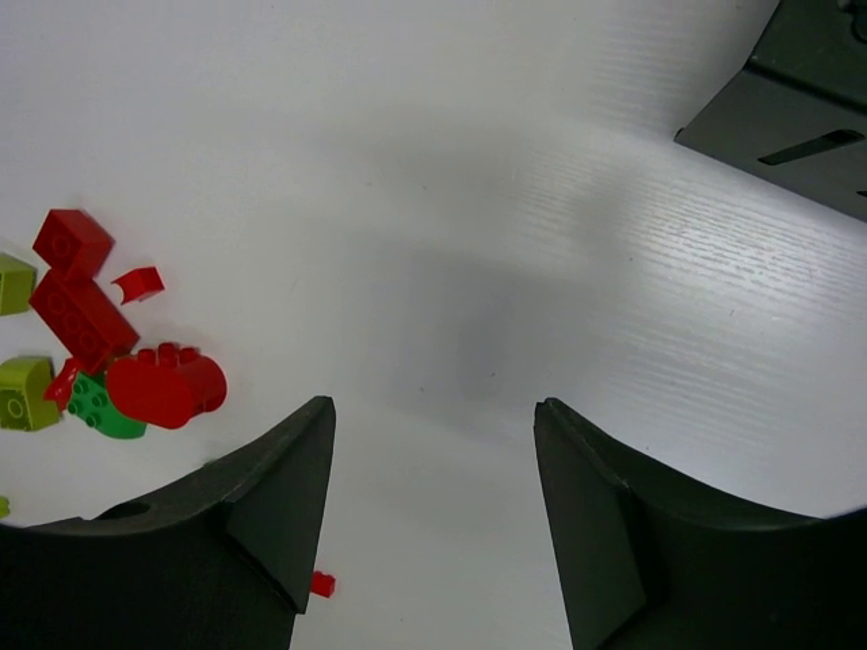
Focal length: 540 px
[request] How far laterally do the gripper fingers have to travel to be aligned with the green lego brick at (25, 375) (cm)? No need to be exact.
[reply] left: 28
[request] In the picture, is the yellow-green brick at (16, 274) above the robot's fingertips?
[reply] yes
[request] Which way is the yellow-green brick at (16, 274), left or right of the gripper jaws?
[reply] left
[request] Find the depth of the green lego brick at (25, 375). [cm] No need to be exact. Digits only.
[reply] 35
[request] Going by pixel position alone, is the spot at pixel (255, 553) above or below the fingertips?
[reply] below
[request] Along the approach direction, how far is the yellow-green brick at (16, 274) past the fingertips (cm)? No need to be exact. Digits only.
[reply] 18
